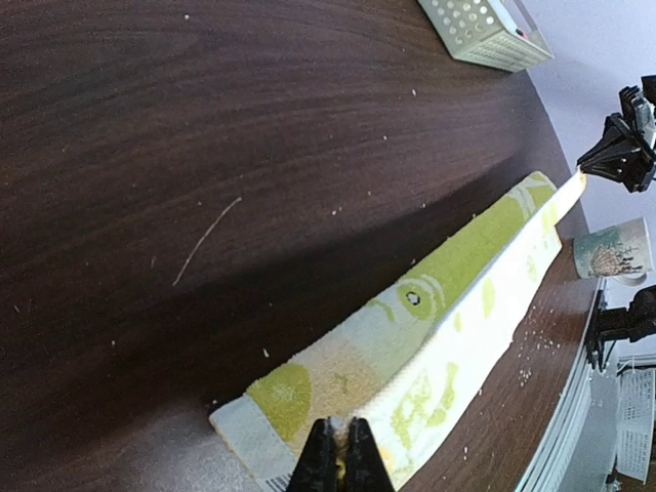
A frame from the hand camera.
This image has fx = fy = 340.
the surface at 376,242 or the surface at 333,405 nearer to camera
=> the surface at 333,405
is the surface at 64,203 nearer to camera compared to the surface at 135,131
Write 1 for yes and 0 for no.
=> 1
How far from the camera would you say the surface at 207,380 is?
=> about 0.140 metres
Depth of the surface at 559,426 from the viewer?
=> about 0.364 metres
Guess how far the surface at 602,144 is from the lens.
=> about 0.345 metres
